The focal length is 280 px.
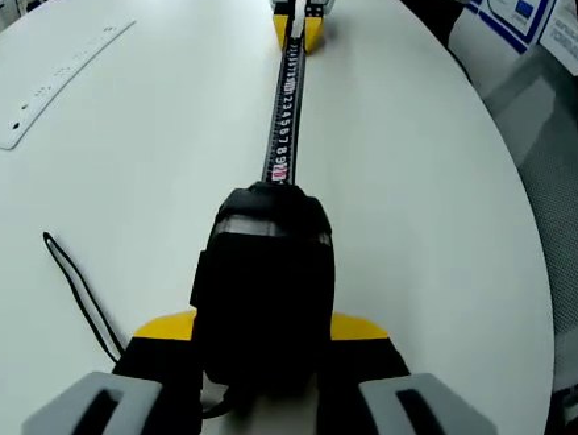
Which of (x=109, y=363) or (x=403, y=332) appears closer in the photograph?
(x=109, y=363)

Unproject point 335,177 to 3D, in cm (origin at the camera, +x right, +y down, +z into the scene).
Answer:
(3.5, -3.0, 20.7)

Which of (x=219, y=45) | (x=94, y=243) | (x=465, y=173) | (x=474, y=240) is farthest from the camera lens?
(x=219, y=45)

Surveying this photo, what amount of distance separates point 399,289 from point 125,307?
17.1 cm

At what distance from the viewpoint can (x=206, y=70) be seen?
0.254 m

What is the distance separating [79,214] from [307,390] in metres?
0.187

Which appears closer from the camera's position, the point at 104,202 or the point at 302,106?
the point at 104,202

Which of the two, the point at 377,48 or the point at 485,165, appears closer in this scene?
the point at 485,165

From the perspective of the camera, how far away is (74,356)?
0.113 m

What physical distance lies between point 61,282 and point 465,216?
12.42 inches

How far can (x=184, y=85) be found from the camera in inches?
9.35

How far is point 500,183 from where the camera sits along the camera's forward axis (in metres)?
0.243

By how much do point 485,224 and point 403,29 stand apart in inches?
17.58

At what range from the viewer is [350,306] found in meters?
0.161

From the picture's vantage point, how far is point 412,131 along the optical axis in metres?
0.254

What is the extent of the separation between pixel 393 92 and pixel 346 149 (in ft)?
0.425

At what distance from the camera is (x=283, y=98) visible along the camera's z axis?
0.238 metres

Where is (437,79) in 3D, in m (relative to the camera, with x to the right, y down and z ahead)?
(0.227, -0.197, 0.333)

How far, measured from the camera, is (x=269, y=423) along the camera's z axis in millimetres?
120

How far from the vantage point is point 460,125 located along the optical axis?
0.919 feet

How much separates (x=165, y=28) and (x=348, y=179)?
0.342 meters

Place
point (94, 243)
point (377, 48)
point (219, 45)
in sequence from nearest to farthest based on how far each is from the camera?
1. point (94, 243)
2. point (219, 45)
3. point (377, 48)

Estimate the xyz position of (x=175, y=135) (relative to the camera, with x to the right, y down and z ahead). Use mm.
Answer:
(-92, -66, 204)
